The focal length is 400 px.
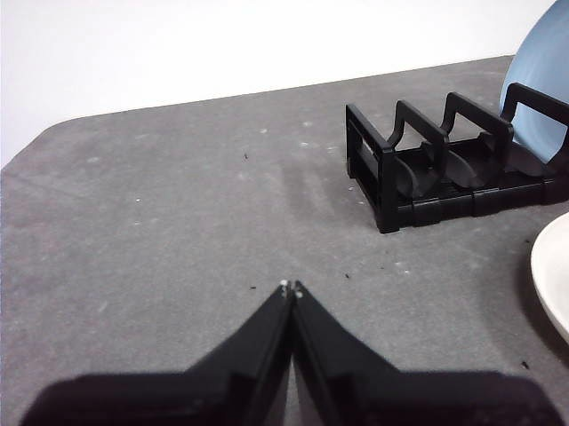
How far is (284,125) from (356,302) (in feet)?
1.208

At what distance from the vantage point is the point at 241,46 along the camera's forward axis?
0.711 metres

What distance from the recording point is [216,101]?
0.733 meters

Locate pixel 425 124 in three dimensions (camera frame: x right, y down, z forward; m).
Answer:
(0.118, -0.079, 0.357)

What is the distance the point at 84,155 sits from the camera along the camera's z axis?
0.581m

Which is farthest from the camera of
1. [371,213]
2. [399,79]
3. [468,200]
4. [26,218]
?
[399,79]

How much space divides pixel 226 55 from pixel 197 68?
2.22 inches

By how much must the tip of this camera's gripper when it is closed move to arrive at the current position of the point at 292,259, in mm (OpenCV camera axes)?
(1, 12, 202)

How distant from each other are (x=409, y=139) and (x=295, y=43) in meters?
0.340

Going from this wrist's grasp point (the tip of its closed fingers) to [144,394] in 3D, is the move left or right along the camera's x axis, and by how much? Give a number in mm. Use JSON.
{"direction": "left", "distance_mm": 19}

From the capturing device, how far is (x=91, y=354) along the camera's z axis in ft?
0.899

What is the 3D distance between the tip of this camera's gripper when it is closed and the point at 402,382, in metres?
0.079

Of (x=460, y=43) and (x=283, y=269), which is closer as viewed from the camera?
(x=283, y=269)

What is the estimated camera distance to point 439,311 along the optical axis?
0.272 m

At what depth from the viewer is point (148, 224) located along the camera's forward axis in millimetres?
404

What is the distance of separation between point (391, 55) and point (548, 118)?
0.385 metres

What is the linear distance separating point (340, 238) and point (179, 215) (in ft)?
0.563

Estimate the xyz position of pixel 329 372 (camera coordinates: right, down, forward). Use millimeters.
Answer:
(7, 30, 77)

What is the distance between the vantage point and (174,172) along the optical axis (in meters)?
0.501

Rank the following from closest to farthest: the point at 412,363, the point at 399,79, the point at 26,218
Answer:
the point at 412,363 → the point at 26,218 → the point at 399,79

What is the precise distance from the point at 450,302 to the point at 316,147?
0.951 ft

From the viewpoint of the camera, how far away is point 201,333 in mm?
279

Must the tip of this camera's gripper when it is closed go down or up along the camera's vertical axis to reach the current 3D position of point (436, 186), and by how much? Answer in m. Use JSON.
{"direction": "up", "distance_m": 0.050}

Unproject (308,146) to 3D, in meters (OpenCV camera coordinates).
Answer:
(0.023, -0.087, 0.522)

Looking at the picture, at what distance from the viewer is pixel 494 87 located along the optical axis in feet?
2.051

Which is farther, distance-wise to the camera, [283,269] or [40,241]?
[40,241]
